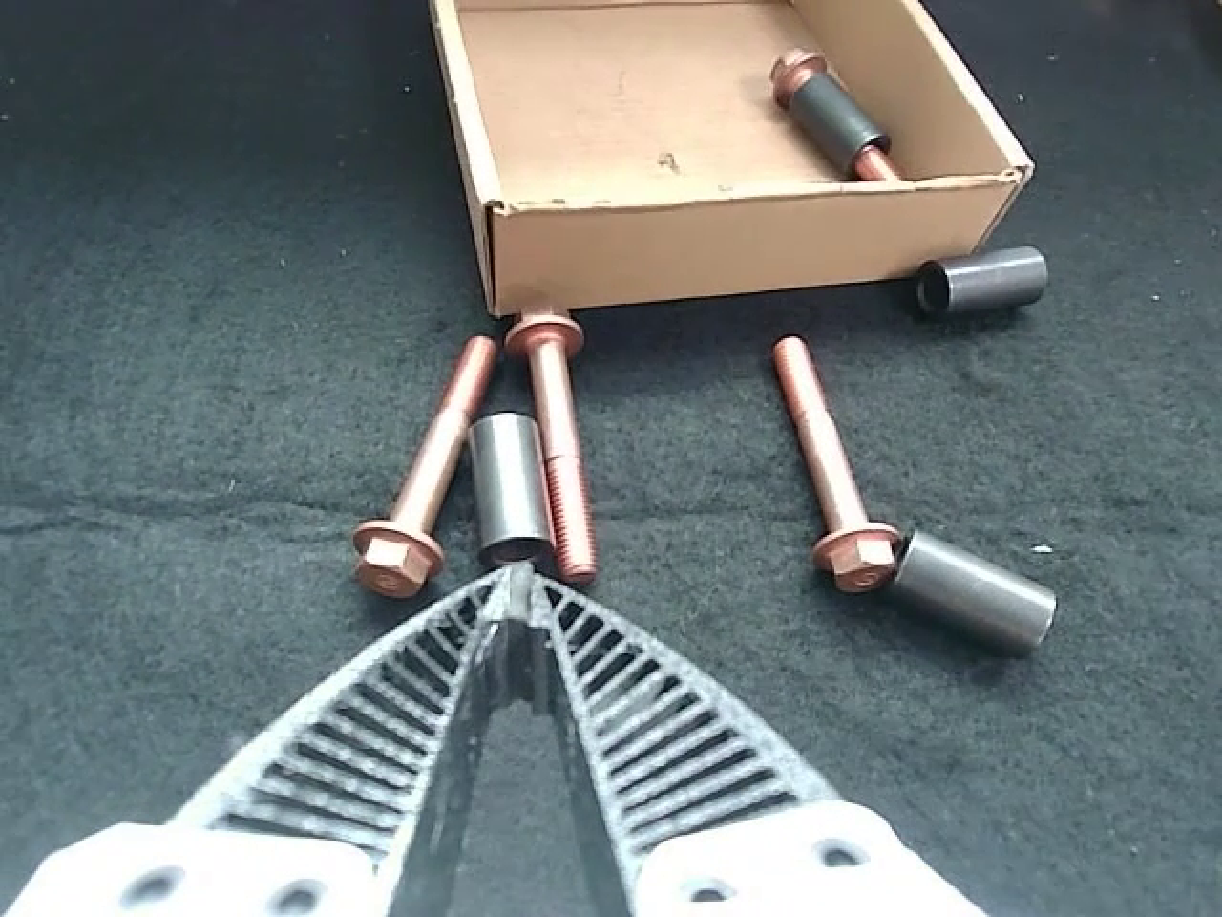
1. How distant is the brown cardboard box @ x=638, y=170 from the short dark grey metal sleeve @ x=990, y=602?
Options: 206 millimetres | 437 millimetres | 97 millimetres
206 millimetres
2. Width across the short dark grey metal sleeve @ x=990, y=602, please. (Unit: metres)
0.018 metres
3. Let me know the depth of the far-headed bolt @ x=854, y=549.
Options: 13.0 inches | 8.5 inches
8.5 inches
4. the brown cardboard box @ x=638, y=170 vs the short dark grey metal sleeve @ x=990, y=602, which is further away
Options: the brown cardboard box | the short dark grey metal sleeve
the brown cardboard box
